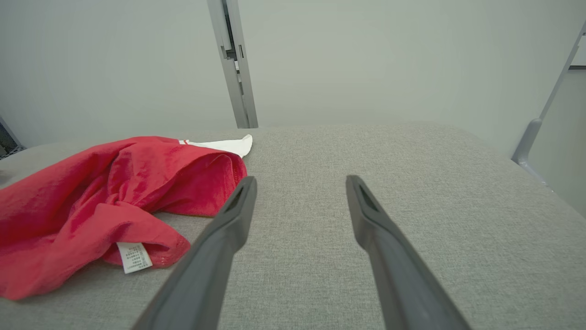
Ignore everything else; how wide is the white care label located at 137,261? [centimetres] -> 2.4 cm wide.
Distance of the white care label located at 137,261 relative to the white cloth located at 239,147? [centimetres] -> 21.3 cm
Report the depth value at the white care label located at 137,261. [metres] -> The camera is 0.203 m from the white care label located at 137,261.
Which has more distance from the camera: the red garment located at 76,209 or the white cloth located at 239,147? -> It's the white cloth.
